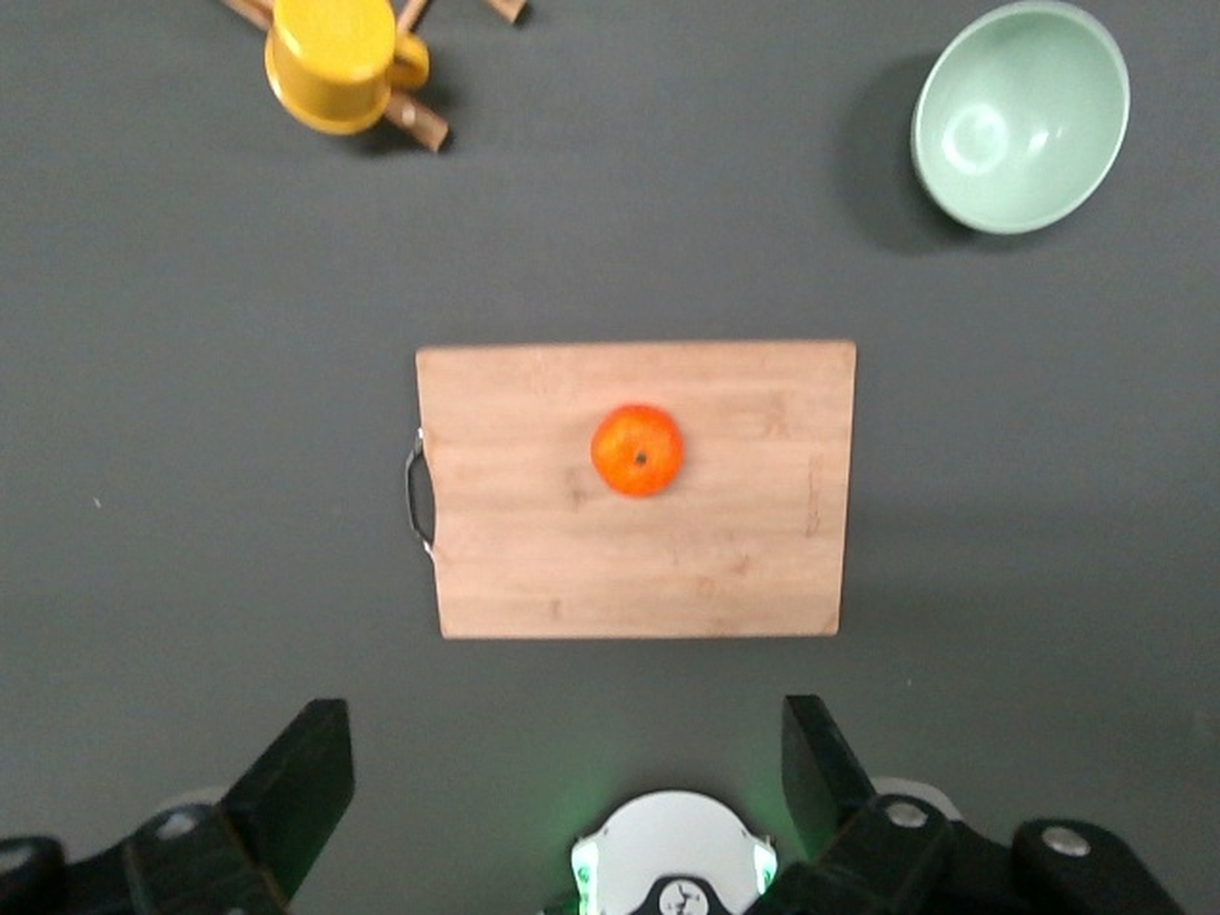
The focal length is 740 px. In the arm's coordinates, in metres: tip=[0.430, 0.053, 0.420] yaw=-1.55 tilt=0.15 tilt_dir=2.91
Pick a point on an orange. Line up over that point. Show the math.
Orange: at (637, 439)
Going straight down, the gripper lands at: (619, 436)
Gap right in the picture ≈ 0.012 m
Gap up in the picture ≈ -0.002 m
Picture right, in the arm's axes = (cos(yaw), sin(yaw)) = (cos(-1.55), sin(-1.55)) = (0.021, -1.000)
Picture up, in the arm's axes = (-sin(yaw), cos(yaw)) = (1.000, 0.021)
Move = gap right × picture right + gap up × picture up = 0.012 × (0.021, -1.000) + (-0.002) × (1.000, 0.021) = (-0.002, -0.012) m
New position = tip + move = (0.430, 0.053) + (-0.002, -0.012) = (0.428, 0.041) m
Distance to move = √((-0.002)² + (-0.012)²) = 0.012 m
Lined up already (within 0.02 m)? 0.012 < 0.02, so yes
